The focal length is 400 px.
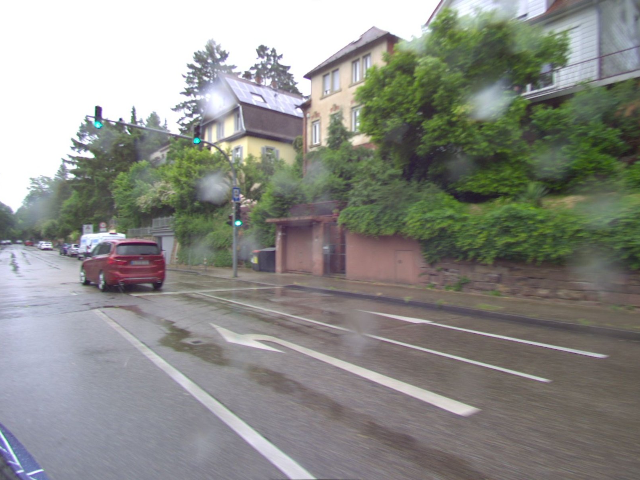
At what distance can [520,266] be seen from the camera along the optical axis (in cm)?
1012

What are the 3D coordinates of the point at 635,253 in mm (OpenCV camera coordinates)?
(6432, 267, 8147)

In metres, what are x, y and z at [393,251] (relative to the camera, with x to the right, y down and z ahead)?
(2.48, 0.38, 13.37)

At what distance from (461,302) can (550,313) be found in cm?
200

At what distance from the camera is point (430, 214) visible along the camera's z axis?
11779mm

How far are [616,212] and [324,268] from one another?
10.0m

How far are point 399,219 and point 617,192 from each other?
247 inches

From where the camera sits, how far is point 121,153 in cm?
4804

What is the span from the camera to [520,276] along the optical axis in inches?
398

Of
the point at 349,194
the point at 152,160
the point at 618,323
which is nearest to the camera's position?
the point at 618,323

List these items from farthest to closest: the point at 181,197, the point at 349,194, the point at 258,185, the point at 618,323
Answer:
the point at 258,185
the point at 181,197
the point at 349,194
the point at 618,323

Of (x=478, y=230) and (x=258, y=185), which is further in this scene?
(x=258, y=185)

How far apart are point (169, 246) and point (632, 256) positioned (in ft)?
95.3

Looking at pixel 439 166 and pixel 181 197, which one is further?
pixel 181 197

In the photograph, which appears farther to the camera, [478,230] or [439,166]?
[439,166]

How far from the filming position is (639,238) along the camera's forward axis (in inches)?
314

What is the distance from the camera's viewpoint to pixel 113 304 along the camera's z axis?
10.7 metres

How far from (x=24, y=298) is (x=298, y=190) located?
1182 cm

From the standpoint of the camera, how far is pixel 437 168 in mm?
15057

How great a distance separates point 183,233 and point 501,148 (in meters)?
20.9

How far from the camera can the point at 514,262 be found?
10190 millimetres

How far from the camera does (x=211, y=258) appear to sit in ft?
82.1

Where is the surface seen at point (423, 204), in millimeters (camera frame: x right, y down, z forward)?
(3175, -1055, 12218)
